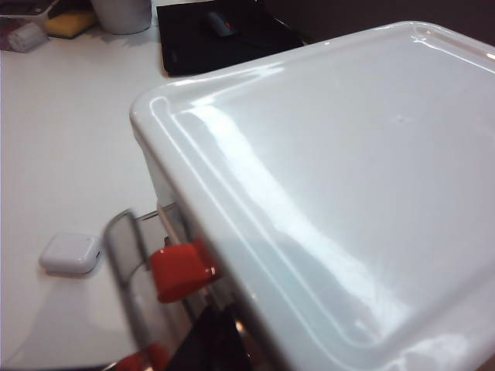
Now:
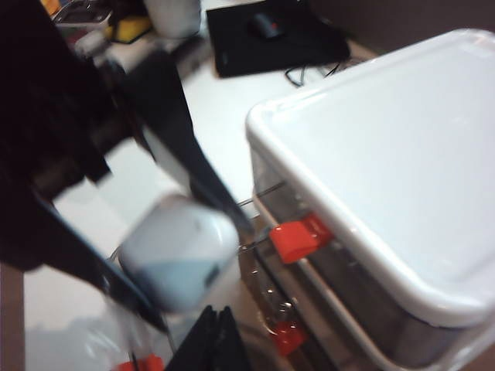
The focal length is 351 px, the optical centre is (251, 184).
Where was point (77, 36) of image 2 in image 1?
[12, 28]
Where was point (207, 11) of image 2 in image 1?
[158, 8]
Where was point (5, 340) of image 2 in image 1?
out of view
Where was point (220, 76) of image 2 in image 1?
[169, 75]
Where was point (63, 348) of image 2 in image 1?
out of view
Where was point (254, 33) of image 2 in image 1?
[207, 31]
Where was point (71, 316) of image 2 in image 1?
out of view
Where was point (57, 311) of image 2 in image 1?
out of view
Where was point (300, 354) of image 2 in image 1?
out of view
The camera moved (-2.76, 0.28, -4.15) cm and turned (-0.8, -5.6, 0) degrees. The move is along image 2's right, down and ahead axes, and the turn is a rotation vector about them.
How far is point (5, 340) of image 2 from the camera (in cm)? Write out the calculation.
Match in image 1: out of view, so can't triangulate
Depth by eye ~ 36.2 cm
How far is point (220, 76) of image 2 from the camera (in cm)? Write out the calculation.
Match in image 1: (169, 75)
Lens distortion: small
With the camera's turn undone = (169, 75) rotated by (0.8, 5.6, 0) degrees = (204, 72)
Parallax in x = 204 - 220 = -16 px
Pixels from centre = 204 - 251 = -47 px
Depth = (focal length * move right - pixels from centre * move ahead) / parallax = (351 * (-2.76) - (-47) * (-4.15)) / (-16) = (-968.76 - 195.05) / (-16) = -1163.81 / (-16) = 72.7 cm
